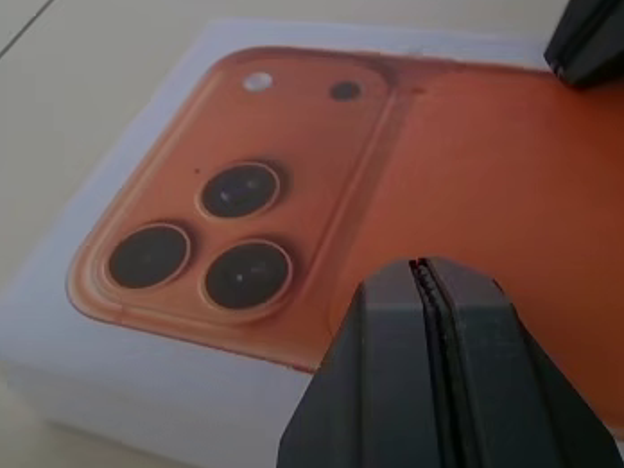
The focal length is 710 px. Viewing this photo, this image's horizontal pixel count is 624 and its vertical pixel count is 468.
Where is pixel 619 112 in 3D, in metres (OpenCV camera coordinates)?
(0.056, -0.022, 0.124)

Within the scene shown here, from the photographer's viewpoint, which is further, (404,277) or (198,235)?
(198,235)

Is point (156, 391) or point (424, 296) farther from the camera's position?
point (156, 391)

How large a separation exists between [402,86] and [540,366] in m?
0.080

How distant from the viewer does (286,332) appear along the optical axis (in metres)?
0.107

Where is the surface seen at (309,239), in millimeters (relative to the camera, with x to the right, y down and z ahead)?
(0, 1, 118)

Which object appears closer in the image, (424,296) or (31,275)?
(424,296)

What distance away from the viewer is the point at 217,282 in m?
0.117

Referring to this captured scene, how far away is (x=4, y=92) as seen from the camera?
210 millimetres

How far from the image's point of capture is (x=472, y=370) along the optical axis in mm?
66

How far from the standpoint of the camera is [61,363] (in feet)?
0.384

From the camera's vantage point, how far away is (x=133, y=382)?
11.2 cm

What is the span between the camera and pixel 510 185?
0.119 m

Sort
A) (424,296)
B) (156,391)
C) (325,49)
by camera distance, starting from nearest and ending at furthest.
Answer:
(424,296)
(156,391)
(325,49)

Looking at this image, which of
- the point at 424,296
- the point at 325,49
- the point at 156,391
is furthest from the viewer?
the point at 325,49

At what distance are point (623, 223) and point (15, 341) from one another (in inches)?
4.00

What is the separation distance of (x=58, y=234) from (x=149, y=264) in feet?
0.072

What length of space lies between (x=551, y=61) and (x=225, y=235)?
68 mm

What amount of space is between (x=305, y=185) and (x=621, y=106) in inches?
2.32

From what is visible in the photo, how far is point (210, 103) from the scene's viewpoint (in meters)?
0.144

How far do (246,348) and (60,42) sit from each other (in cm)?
15.3

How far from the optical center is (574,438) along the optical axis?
62 mm

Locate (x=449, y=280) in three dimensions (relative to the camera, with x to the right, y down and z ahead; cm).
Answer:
(1.6, 0.6, 8.3)
